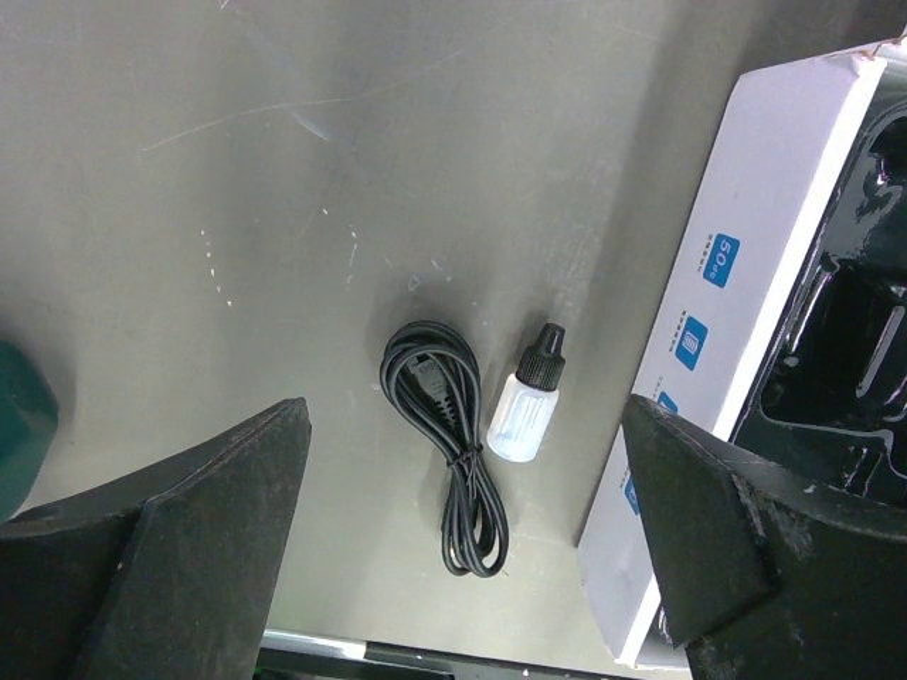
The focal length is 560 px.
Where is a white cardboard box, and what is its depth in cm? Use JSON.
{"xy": [795, 114], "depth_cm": 15.1}
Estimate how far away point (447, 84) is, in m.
0.180
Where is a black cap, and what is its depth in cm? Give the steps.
Pixel: (540, 369)
Opposite edges: (533, 388), (555, 325)
Apparent size = sqrt((555 - 533)^2 + (388 - 325)^2) = 67 px
Real size: about 2.4 cm
Depth = focal length * real size / apparent size = 560 * 2.4 / 67 = 20.1 cm
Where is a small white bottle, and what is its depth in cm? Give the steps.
Pixel: (525, 411)
Opposite edges: (506, 457), (557, 325)
Apparent size = sqrt((557 - 506)^2 + (457 - 325)^2) = 142 px
Real size: about 5.5 cm
Depth = focal length * real size / apparent size = 560 * 5.5 / 142 = 21.7 cm
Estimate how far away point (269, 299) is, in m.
0.201
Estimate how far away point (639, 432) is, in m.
0.135
